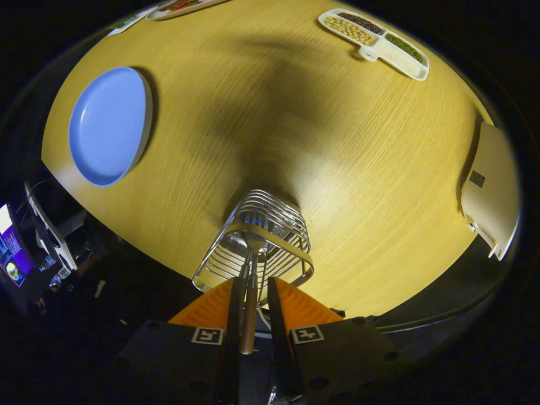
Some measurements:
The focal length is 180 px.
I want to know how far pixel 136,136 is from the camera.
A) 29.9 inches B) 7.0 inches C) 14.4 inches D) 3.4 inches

B

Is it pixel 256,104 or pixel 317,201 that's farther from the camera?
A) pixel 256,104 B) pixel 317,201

B

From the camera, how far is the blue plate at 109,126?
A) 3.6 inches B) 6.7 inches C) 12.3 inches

B

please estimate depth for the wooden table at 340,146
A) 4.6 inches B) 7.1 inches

B

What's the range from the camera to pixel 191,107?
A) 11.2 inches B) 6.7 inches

B

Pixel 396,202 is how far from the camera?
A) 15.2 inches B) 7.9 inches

B

